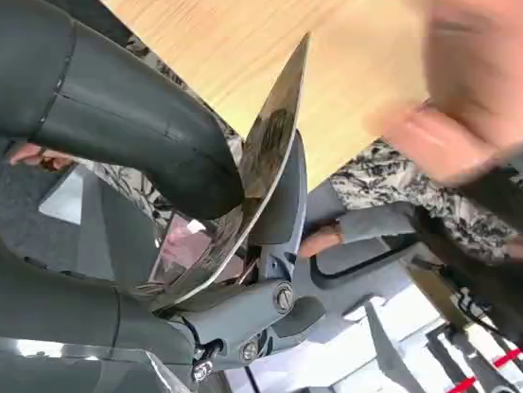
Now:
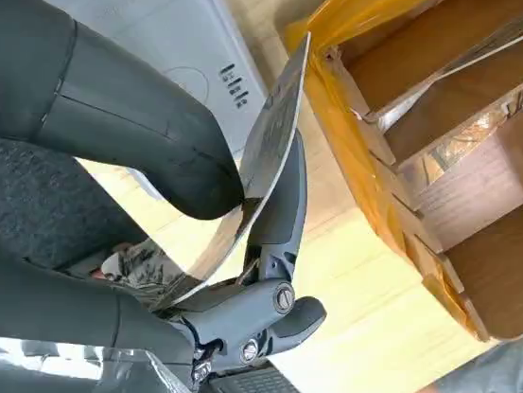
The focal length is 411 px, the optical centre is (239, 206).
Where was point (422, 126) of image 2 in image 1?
out of view
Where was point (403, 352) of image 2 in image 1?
[350, 92]
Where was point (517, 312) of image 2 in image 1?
out of view
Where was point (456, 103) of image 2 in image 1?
out of view
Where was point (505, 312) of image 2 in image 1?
out of view
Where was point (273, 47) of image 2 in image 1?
out of view
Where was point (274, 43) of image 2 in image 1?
out of view
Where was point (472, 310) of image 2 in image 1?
out of view
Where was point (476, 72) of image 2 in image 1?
out of view
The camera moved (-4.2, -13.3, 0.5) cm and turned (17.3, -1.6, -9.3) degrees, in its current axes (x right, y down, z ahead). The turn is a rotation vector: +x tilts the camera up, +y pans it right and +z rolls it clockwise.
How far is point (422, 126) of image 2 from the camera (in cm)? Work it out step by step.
Same point in image 1: out of view, so can't triangulate
Depth by eye ≈ 19.4 cm
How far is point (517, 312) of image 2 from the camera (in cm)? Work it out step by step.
Same point in image 1: out of view, so can't triangulate
Depth by eye ≈ 21.0 cm
